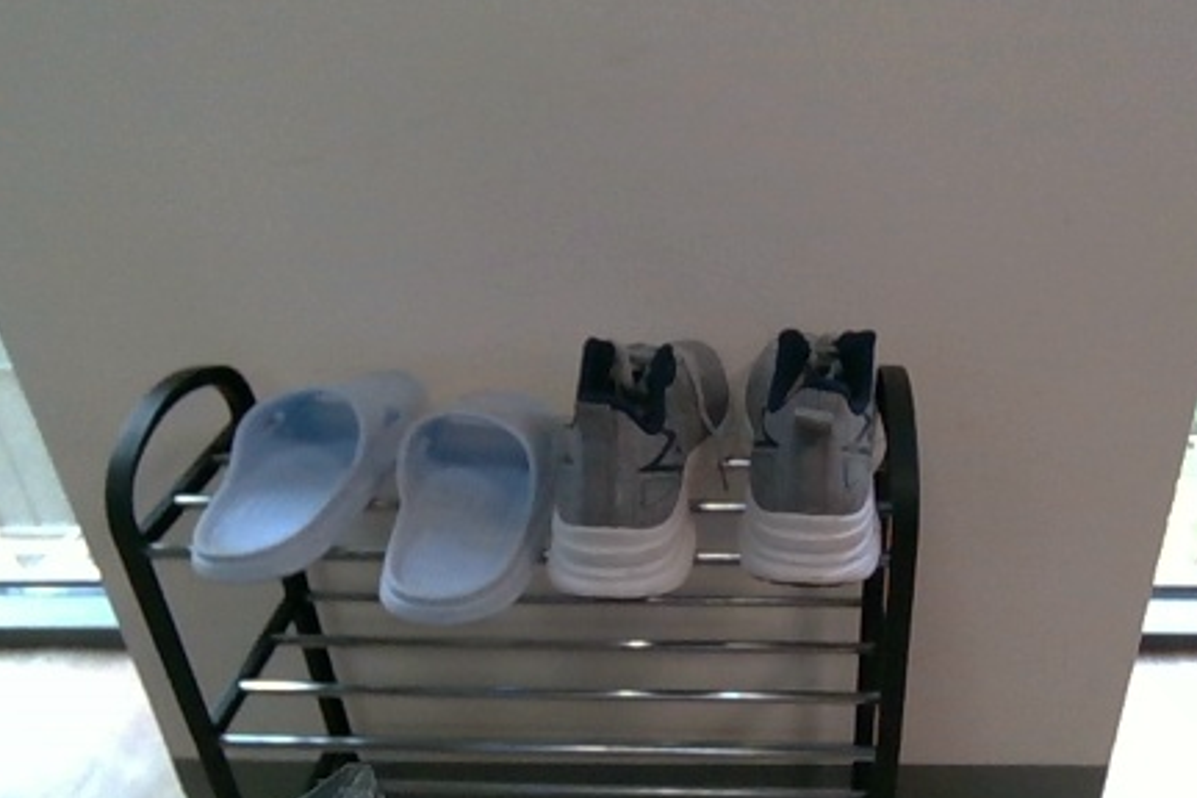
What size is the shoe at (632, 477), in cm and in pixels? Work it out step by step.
Actual size ≈ 14.7 cm
Edge pixels: (606, 595), (663, 343)
Size in pixels = √((663 − 606)² + (595 − 343)²) = 258 px
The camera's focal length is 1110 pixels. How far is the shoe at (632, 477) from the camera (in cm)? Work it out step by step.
Distance from the camera = focal length × actual size / size in pixels = 1110 × 14.7 / 258 = 63.2 cm
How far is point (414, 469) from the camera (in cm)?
66.2
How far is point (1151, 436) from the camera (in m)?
0.771
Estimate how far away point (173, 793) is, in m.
1.151
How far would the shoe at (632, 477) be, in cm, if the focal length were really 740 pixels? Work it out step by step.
Distance from the camera = focal length × actual size / size in pixels = 740 × 14.7 / 258 = 42.2 cm
